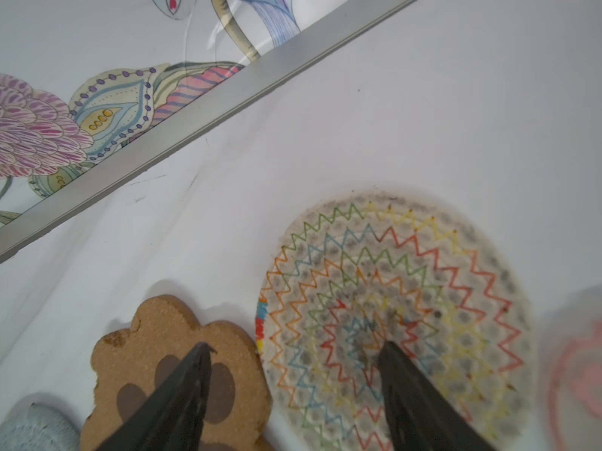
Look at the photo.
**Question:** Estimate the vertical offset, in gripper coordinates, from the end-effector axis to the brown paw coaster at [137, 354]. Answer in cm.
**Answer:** 3.4 cm down.

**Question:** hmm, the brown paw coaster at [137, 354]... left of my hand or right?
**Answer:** Left.

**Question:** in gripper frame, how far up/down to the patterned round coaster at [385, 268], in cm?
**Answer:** 2.4 cm up.

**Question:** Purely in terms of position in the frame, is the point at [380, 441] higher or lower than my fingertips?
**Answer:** Lower.

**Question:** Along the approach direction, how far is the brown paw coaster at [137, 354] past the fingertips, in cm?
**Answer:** 2.6 cm.

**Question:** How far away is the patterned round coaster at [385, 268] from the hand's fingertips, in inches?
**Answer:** 1.9 in.

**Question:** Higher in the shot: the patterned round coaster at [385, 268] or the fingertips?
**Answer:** The patterned round coaster at [385, 268].

